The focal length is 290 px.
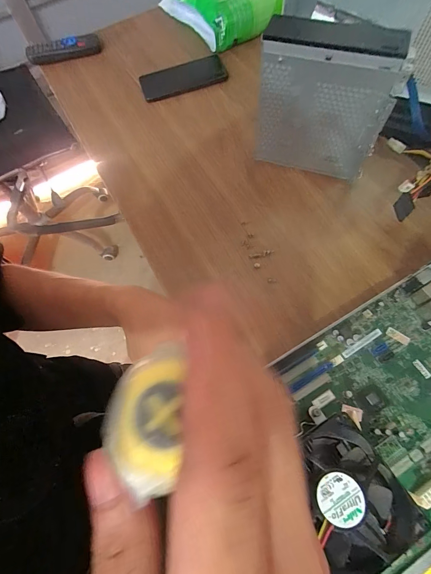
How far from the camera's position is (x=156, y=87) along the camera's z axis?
23.41 inches

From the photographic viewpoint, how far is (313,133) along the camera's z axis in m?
0.393

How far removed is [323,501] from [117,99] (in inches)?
25.05

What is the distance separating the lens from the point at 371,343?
0.333 meters

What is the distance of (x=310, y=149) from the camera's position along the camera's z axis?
413 millimetres

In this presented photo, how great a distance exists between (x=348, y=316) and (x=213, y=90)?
18.71 inches

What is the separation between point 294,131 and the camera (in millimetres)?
400

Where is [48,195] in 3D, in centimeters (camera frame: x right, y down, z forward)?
(-79.6, -43.8, 139.0)

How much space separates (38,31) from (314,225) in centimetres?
116.7

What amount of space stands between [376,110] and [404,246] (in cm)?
17.4

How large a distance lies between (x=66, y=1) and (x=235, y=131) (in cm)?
101.6

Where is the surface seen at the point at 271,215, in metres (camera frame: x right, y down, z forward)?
(0.080, -0.102, 0.417)

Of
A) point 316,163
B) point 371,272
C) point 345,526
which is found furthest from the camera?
point 316,163

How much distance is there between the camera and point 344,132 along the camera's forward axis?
0.376m

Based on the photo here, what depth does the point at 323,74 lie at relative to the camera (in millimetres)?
329

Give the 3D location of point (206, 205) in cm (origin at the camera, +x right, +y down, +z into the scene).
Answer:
(-1.4, -12.1, 43.2)

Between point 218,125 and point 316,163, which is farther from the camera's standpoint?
point 218,125

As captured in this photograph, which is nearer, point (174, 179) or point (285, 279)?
point (285, 279)

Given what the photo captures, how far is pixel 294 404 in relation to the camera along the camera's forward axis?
314mm

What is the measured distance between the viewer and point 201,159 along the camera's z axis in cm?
46.1

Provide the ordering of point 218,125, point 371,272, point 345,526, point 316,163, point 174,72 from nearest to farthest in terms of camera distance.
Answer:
point 345,526
point 371,272
point 316,163
point 218,125
point 174,72

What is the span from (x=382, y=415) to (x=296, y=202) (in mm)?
292
